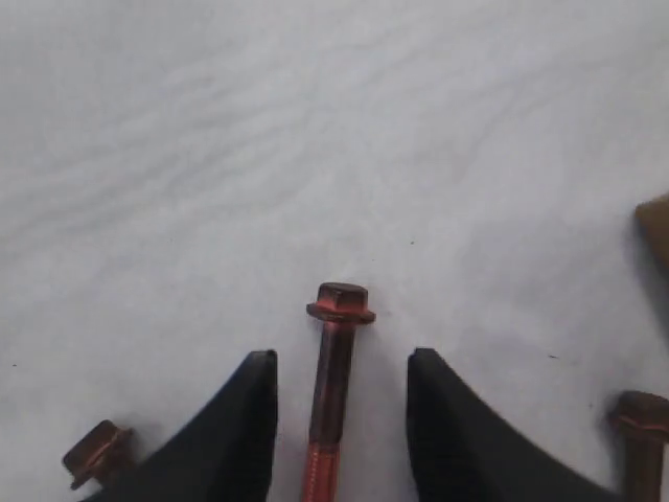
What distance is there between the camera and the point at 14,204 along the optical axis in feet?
0.513

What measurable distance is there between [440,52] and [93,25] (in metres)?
0.109

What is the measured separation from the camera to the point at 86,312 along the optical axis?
0.505 feet

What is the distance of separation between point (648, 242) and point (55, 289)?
0.583 feet

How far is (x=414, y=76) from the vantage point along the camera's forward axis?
0.519ft

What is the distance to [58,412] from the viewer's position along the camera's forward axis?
152 mm

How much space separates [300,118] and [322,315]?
0.199 feet

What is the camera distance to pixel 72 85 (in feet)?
0.521

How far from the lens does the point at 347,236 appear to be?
155mm

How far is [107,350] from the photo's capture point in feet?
0.503

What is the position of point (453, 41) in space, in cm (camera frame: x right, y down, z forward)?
(3.5, -5.8, 15.9)

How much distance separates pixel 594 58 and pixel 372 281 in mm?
97

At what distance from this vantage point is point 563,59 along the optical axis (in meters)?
0.158

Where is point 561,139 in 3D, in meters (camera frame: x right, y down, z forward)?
(0.068, -0.027, 0.156)
